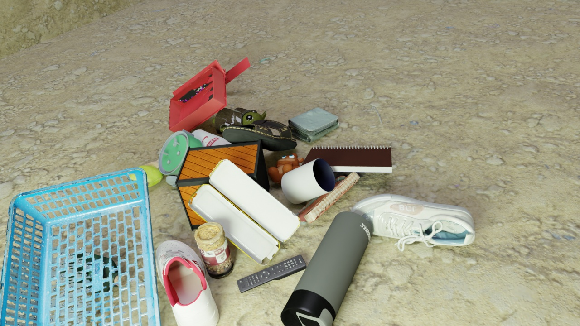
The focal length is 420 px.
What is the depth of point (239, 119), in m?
1.220
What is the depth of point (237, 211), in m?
0.823
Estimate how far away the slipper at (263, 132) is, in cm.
106.3
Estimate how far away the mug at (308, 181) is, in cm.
95.7
